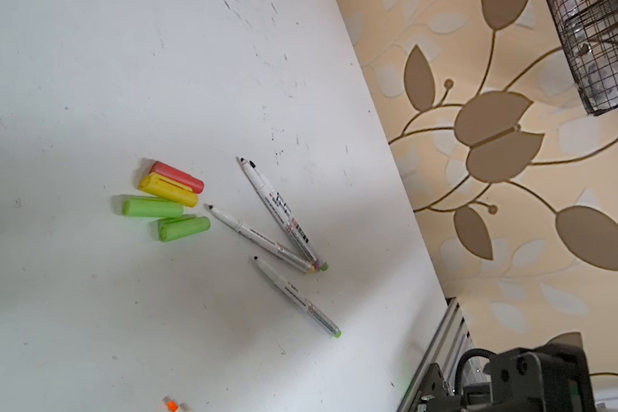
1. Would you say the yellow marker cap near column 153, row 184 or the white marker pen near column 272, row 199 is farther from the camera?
The white marker pen.
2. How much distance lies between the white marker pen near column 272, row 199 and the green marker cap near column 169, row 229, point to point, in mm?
~122 mm.
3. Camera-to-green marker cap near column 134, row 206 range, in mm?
~266 mm.
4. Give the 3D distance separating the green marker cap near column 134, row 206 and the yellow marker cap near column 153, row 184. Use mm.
~23 mm.
